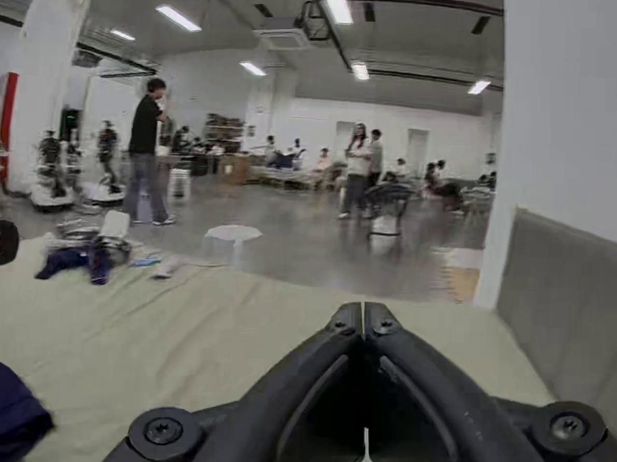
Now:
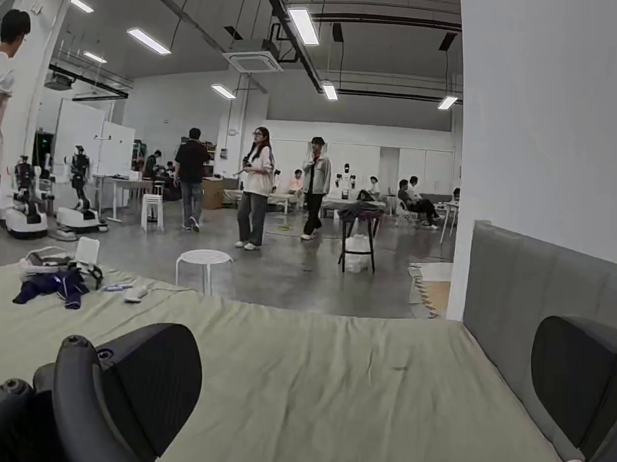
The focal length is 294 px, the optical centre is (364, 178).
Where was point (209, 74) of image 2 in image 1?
[238, 52]
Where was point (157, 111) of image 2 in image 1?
[185, 87]
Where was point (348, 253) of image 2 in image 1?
[374, 234]
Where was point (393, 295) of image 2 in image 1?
[418, 278]
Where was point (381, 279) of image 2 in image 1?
[407, 261]
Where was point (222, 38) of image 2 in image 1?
[252, 16]
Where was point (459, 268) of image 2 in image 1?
[492, 256]
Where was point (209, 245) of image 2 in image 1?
[237, 220]
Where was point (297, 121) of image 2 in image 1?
[326, 100]
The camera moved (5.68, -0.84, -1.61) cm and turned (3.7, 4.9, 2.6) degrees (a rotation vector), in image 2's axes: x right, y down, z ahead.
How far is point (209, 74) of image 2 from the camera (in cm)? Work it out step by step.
In image 1: (238, 52)
Lens distortion: too large to triangulate
Estimated depth ~ 905.6 cm
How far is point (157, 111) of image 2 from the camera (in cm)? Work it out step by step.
In image 1: (185, 87)
Lens distortion: too large to triangulate
Estimated depth ~ 901.4 cm
